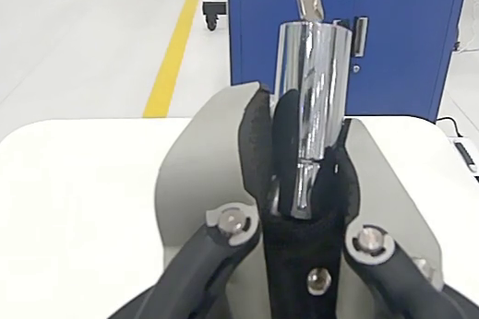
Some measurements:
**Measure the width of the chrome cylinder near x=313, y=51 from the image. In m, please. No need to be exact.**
~0.02 m

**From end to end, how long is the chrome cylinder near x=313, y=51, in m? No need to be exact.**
~0.05 m

